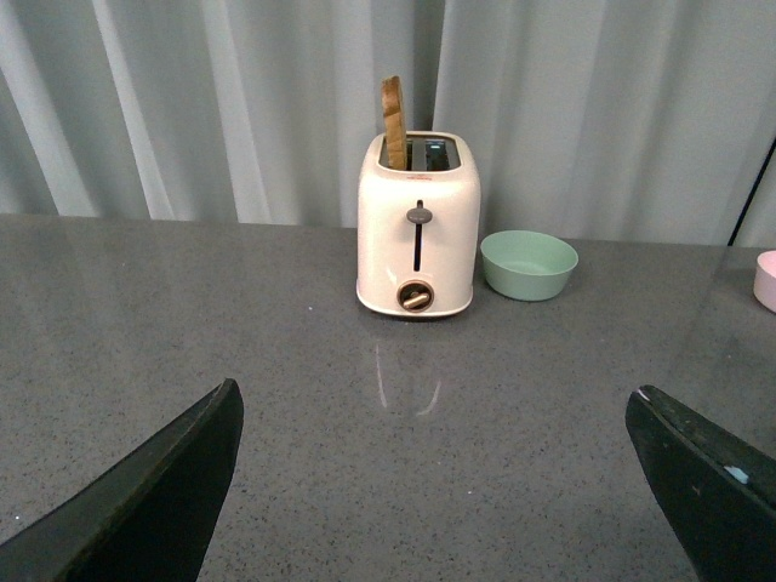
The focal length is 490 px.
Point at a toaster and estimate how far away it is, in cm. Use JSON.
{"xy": [418, 211], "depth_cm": 45.7}
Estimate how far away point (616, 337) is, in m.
0.54
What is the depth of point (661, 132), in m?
0.68
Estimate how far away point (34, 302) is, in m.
0.58
